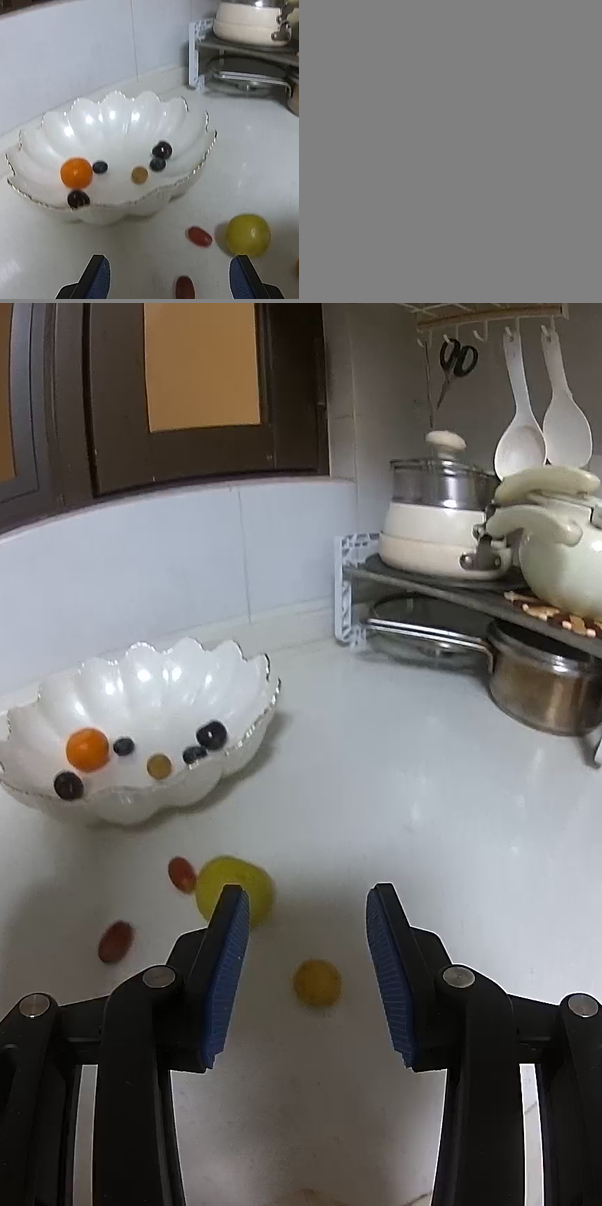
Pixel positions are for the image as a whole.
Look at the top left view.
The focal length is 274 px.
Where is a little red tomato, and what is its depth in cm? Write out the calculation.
Position in the image: (199, 237)
Opposite edges: (187, 229), (211, 244)
Size in the image = √((211 − 187)² + (244 − 229)²) = 28 px
Real size ≈ 3.1 cm
Distance = focal length × real size ÷ size in the image = 274 × 3.1 ÷ 28 = 30.3 cm
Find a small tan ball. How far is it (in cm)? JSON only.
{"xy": [140, 174], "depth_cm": 35.6}
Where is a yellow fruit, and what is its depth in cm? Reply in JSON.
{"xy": [248, 234], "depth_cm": 25.6}
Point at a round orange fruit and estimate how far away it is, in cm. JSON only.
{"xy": [76, 172], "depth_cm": 34.3}
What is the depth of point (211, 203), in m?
0.346
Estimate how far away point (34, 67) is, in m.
0.378
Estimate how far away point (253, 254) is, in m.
0.260
